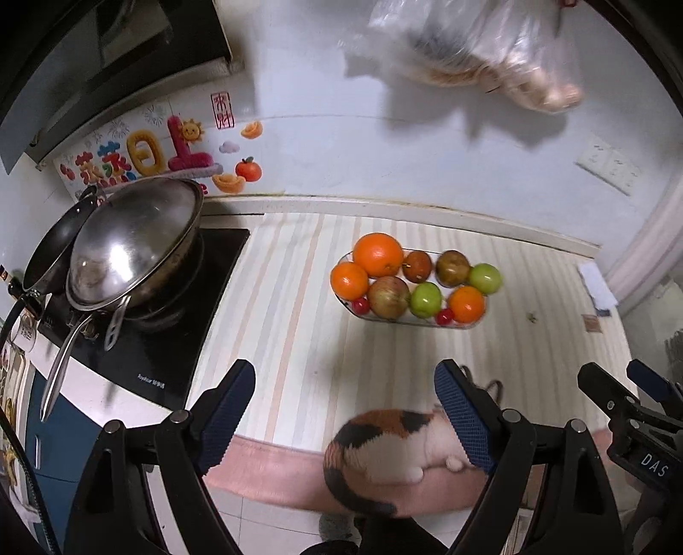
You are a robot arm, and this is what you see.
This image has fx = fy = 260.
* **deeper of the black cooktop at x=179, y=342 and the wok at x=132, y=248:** The black cooktop.
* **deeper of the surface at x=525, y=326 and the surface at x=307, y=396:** The surface at x=525, y=326.
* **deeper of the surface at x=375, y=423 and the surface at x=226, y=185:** The surface at x=226, y=185.
